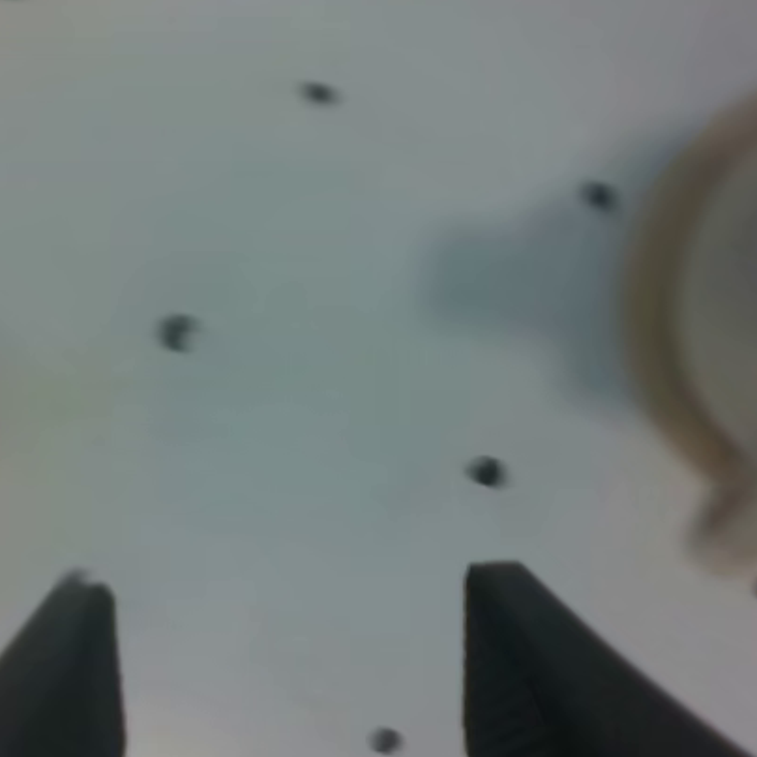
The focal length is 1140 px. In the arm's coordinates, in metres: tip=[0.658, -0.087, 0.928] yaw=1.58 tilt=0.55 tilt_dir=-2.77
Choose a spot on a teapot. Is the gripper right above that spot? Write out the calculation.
Teapot: at (754, 317)
Where the gripper would land: (365, 529)
Gap right in the image ≈ 0.079 m
Gap up in the image ≈ 0.045 m
Image right, in the arm's axes = (cos(yaw), sin(yaw)) = (cos(1.58), sin(1.58)) = (-0.009, 1.000)
Image up, in the arm's axes = (-sin(yaw), cos(yaw)) = (-1.000, -0.009)
Move = gap right × image right + gap up × image up = 0.079 × (-0.009, 1.000) + 0.045 × (-1.000, -0.009) = (-0.046, 0.079) m
Target = tip + move = (0.658, -0.087) + (-0.046, 0.079) = (0.612, -0.008) m
Distance to move = √((-0.046)² + 0.079²) = 0.091 m
Lined up (within 0.02 m)? 0.091 ≥ 0.02, so no
